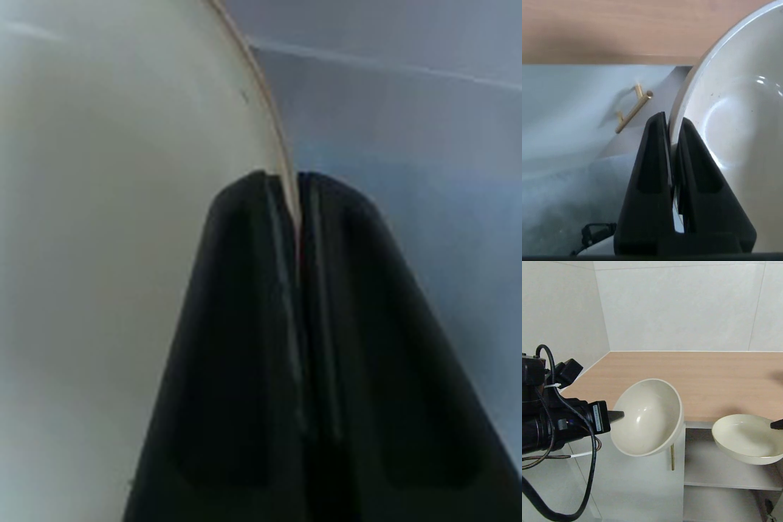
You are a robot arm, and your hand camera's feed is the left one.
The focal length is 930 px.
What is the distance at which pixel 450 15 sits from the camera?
0.57 m

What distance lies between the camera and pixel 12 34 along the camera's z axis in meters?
0.18

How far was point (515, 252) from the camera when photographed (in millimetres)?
921

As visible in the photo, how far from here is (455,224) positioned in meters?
0.94

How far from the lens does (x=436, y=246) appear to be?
94.2cm

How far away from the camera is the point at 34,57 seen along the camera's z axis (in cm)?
18.2

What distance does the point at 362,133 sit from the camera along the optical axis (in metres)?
0.85

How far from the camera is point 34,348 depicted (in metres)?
0.18

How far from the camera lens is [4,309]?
18.3cm
